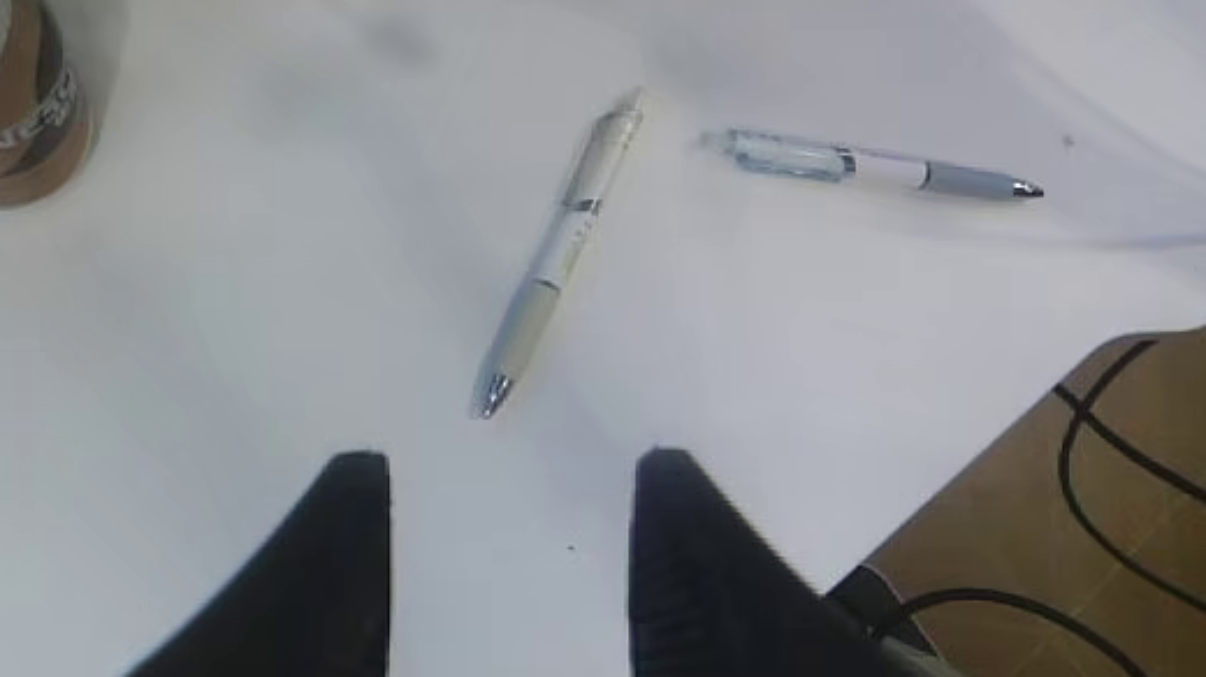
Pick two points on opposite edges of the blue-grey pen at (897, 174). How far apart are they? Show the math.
Real size ≈ 14.3 cm
Edges: (703, 142), (1034, 197)
Apparent size = √((1034 - 703)² + (197 - 142)²) = 336 px
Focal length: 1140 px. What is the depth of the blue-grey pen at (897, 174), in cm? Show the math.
Distance = focal length × real size / apparent size = 1140 × 14.3 / 336 = 48.5 cm
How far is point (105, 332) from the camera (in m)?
0.40
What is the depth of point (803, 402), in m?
0.44
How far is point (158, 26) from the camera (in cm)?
43.9
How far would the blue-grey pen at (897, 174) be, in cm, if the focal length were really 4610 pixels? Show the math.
Distance = focal length × real size / apparent size = 4610 × 14.3 / 336 = 196.2 cm
